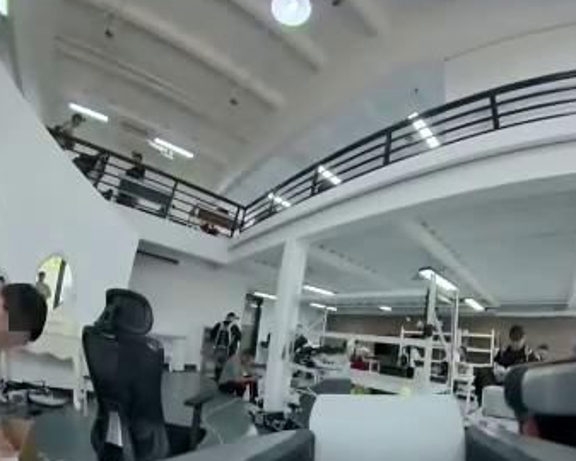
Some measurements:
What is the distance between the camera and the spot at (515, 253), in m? The camera is 2.73 m from the spot at (515, 253).
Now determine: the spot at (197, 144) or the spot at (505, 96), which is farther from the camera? The spot at (197, 144) is deeper.
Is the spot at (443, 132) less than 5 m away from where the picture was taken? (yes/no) yes
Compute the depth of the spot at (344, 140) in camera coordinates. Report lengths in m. Roughly 5.58 m from the viewpoint.
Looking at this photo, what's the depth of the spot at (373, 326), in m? It's 6.13 m away.
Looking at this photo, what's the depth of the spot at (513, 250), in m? 2.67 m or so.
